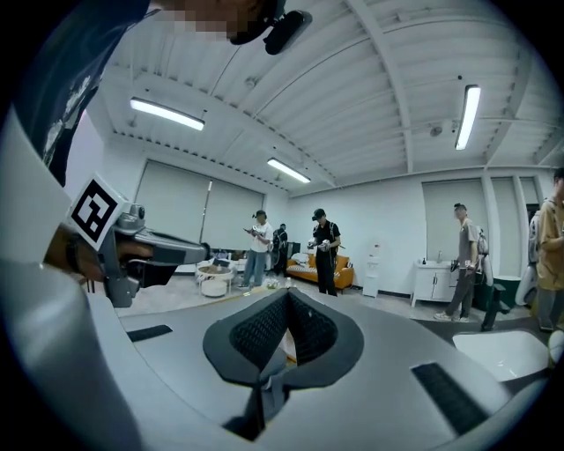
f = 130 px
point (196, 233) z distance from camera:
9.9 feet.
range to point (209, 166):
9.7 feet.
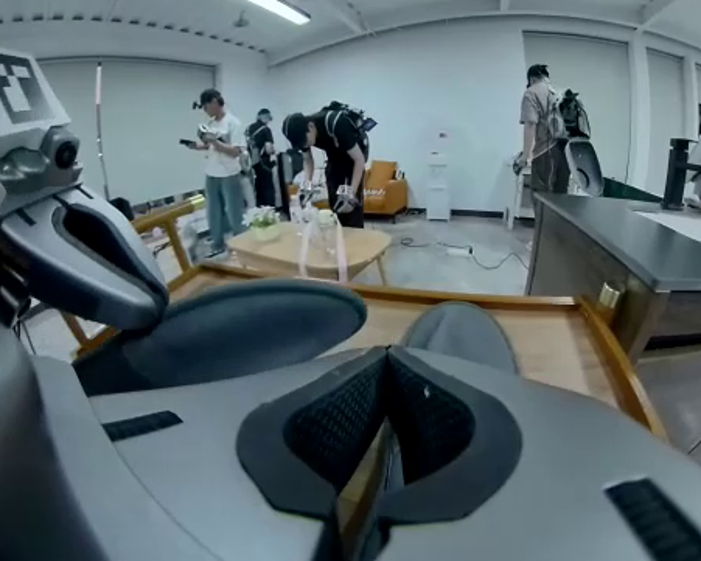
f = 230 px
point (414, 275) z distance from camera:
5.5 feet.
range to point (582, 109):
2.9 feet.
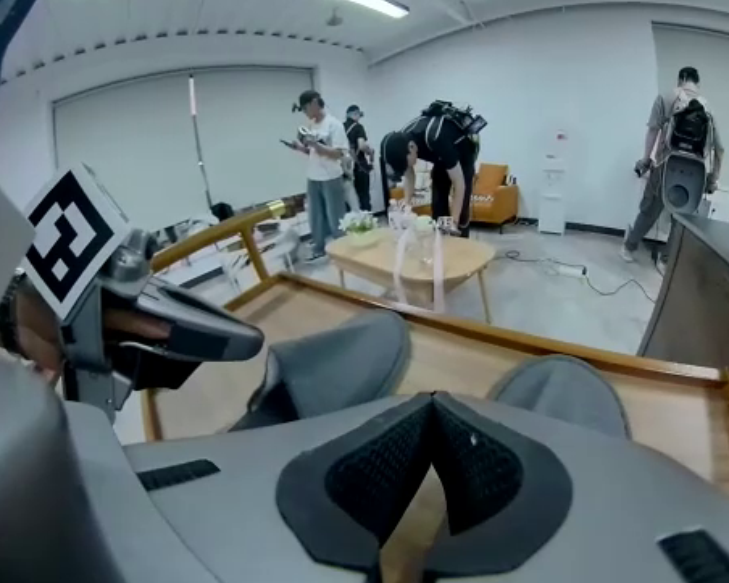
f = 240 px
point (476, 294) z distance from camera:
4.8 feet.
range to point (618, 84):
3.4 feet.
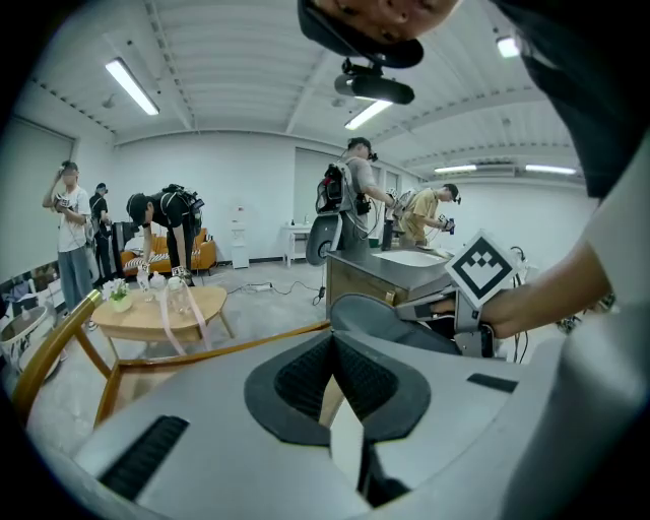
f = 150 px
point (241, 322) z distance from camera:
4.0 feet.
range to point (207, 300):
2.4 feet.
